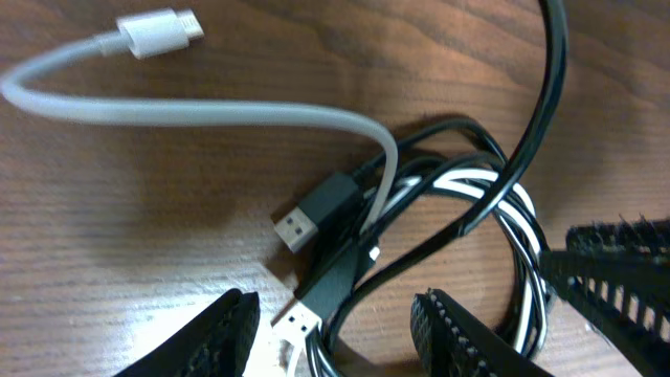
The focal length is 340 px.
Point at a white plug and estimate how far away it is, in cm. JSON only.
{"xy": [159, 30], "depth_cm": 10.3}
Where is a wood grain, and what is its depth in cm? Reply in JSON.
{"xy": [138, 205], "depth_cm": 11.3}
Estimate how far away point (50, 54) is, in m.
0.10
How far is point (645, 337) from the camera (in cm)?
12.1
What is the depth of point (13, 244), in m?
0.10
